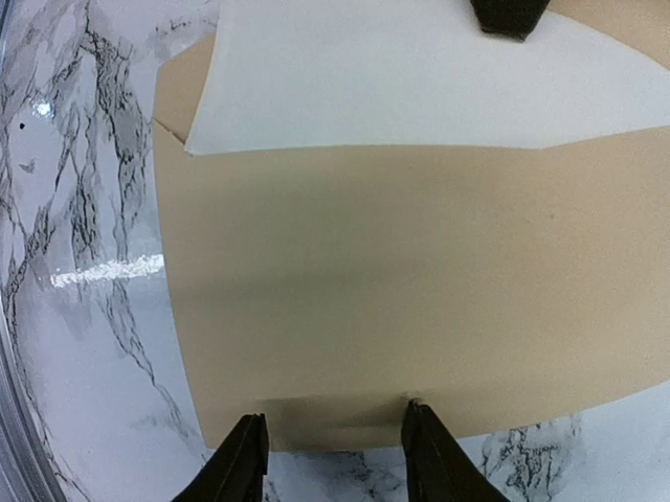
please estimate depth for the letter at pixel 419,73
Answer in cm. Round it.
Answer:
9 centimetres
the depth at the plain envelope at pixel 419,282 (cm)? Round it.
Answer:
9 centimetres
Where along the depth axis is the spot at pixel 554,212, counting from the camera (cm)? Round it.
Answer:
9 centimetres
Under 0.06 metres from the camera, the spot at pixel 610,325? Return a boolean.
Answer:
false
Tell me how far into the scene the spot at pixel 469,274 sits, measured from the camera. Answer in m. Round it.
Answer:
0.09 metres
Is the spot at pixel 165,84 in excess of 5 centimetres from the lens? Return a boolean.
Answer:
true
